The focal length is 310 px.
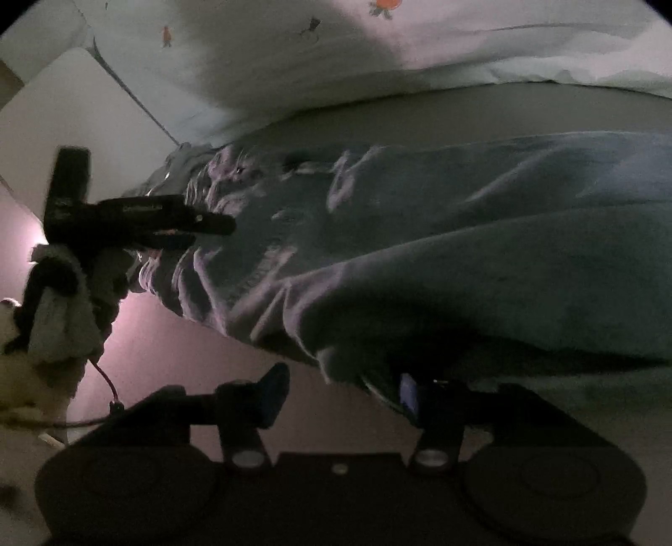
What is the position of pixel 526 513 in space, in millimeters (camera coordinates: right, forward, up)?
(30, 35, -37)

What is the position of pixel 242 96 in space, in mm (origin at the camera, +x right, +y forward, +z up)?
(-193, 495, 374)

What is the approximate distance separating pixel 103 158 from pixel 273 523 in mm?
836

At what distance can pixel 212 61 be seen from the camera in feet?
1.397

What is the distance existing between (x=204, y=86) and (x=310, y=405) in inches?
25.24

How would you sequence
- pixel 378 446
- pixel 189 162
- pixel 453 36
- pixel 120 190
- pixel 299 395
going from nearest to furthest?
pixel 378 446
pixel 299 395
pixel 453 36
pixel 189 162
pixel 120 190

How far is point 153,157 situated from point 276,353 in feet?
2.291

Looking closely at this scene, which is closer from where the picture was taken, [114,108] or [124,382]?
[124,382]

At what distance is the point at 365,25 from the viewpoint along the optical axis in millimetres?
283

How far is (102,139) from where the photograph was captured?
0.524 metres

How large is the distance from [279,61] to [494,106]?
327mm

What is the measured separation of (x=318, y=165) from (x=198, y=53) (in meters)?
0.433

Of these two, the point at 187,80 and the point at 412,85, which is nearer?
the point at 412,85

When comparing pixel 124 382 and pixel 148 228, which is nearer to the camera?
pixel 148 228

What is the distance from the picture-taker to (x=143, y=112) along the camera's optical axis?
0.580 meters

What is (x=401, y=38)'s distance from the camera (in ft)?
0.931

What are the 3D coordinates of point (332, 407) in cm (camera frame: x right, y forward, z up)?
(-0.7, 18.5, -7.3)

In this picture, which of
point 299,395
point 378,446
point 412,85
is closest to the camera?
point 378,446

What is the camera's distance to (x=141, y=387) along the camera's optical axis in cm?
29.2

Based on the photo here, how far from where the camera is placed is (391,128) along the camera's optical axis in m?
0.348

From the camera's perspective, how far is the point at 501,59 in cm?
26.1

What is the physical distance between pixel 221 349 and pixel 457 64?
1.372ft

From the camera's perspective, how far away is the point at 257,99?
492 millimetres
